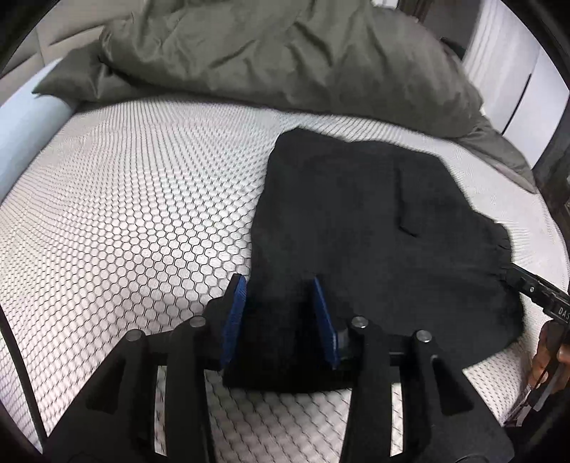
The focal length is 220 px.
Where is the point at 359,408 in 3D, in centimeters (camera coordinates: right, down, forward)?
(2.1, 4.9, 4.1)

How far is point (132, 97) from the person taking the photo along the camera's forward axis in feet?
1.193

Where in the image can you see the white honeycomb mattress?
(135, 221)

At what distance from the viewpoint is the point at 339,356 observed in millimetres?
68

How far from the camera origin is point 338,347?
71 millimetres

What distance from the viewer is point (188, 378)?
49mm

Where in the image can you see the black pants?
(371, 228)

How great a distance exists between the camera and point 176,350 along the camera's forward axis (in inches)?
2.36

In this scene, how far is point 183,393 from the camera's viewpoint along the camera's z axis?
4.4 centimetres

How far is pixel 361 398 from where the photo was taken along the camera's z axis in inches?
1.74

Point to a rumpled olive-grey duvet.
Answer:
(278, 57)

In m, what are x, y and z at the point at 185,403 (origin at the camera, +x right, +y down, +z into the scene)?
(-0.026, 0.047, 0.040)

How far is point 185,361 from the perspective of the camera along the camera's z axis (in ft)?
0.184
